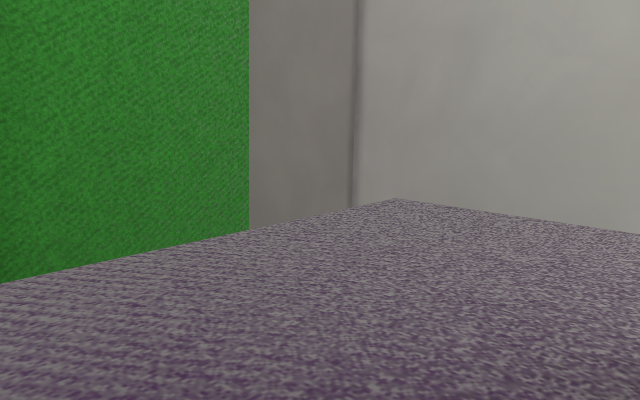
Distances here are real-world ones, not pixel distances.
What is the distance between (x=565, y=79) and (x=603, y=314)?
1.089m

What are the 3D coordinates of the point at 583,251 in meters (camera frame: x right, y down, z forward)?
(0.276, 0.054, 0.525)

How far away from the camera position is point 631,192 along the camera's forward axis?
3.994 ft

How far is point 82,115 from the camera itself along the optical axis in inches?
31.76

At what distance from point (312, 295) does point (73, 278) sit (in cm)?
19.5

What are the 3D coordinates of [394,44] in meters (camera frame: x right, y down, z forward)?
(0.236, -0.492, 1.586)

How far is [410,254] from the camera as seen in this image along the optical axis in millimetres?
498

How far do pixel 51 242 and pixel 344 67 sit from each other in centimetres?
110.5

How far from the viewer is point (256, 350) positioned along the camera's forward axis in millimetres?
291

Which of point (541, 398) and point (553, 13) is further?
point (553, 13)

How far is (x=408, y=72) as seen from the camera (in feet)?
5.138

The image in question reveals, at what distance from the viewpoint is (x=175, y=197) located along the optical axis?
3.154 ft

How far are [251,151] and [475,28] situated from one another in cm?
71.9

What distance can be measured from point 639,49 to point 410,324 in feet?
3.837

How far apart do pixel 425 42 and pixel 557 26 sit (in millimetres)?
374

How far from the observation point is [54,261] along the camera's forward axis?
0.803 m

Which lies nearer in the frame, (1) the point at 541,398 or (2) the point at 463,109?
(1) the point at 541,398

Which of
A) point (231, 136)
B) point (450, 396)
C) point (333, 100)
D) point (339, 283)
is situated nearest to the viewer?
point (450, 396)

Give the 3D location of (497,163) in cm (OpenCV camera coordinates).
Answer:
(50.3, -10.3, 142.0)

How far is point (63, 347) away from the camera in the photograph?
289mm

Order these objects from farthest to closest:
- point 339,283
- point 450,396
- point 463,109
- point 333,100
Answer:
point 333,100 > point 463,109 > point 339,283 > point 450,396

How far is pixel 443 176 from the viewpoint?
153.1cm

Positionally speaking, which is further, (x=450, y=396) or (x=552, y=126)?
(x=552, y=126)
